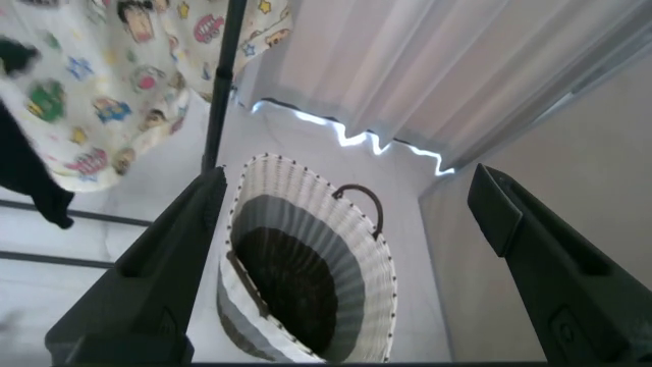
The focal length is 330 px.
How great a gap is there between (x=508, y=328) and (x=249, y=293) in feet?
2.989

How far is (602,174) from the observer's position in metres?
0.928

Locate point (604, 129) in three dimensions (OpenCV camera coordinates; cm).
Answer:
(82.1, -16.2, 95.0)

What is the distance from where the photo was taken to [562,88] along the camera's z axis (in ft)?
4.209

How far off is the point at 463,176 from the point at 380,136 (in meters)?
0.438

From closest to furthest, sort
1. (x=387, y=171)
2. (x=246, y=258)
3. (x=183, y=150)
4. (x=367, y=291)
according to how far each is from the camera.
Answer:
1. (x=367, y=291)
2. (x=246, y=258)
3. (x=183, y=150)
4. (x=387, y=171)

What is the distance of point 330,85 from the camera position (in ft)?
4.638

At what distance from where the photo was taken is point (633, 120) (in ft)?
2.935

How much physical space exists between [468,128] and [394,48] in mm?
606

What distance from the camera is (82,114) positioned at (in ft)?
1.385

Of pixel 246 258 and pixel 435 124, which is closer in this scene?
pixel 246 258

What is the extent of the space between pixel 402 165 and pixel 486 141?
1.322 ft

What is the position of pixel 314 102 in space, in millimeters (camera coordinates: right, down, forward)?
(-45, -379, 1510)

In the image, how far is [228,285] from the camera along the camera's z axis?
71.8 centimetres

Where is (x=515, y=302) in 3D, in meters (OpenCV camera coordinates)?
(0.621, 0.378, 1.055)

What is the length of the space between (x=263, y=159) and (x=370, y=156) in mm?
842

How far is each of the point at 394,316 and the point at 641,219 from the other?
701mm

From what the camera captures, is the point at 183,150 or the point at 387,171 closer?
the point at 183,150

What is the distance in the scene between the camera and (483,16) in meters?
1.096

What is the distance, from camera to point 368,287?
840mm

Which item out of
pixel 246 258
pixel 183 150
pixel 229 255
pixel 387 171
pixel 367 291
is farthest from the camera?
pixel 387 171

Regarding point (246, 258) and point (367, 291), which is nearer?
point (367, 291)

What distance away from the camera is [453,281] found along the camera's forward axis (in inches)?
50.74
